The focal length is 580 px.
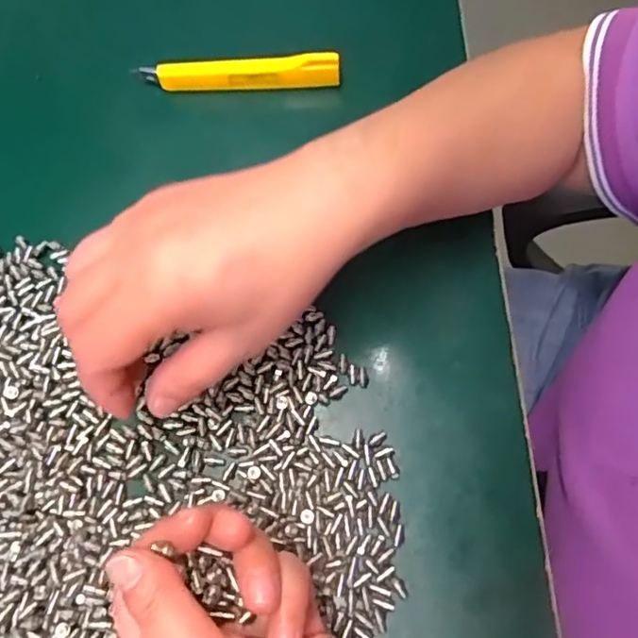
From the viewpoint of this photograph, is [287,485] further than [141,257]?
Yes

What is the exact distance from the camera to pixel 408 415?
29.4 cm

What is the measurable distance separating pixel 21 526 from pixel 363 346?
188mm

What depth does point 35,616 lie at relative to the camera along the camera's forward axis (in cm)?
26.3

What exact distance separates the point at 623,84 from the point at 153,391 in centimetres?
26.3

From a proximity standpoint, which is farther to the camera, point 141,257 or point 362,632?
point 362,632

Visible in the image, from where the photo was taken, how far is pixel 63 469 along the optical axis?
0.29 meters

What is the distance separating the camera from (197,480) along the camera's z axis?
0.28 meters

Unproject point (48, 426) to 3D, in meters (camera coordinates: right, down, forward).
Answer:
(-0.138, 0.055, 0.298)

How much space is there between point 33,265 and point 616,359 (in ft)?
1.06

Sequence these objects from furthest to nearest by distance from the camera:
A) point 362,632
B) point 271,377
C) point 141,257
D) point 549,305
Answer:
point 549,305 > point 271,377 > point 362,632 > point 141,257

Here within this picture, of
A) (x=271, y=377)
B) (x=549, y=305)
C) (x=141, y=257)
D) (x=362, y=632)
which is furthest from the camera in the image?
(x=549, y=305)

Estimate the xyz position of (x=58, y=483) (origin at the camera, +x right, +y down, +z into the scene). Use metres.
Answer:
(-0.127, 0.080, 0.285)

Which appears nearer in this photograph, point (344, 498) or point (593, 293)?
point (344, 498)

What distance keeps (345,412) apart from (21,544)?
6.53 inches

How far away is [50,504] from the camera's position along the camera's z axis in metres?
0.28

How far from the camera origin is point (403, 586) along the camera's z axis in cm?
26.5

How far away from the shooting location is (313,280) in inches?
9.32

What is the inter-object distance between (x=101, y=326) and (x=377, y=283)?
0.15 m

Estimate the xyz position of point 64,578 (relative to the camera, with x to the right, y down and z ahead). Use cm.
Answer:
(-11.5, 11.7, 26.4)

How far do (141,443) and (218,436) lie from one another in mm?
39

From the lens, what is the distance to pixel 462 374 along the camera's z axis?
300mm

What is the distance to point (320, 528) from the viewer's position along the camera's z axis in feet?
0.89
